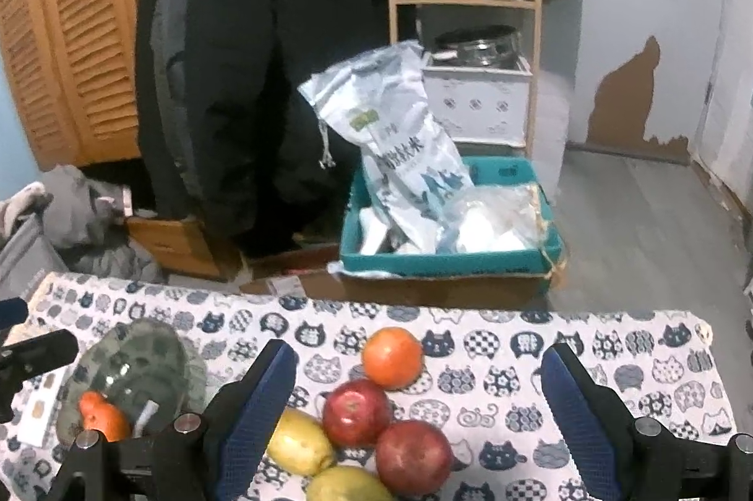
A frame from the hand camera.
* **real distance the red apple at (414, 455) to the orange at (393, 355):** 4.2 inches.
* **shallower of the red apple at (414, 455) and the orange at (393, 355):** The red apple.
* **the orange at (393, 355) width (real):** 2.4 inches.
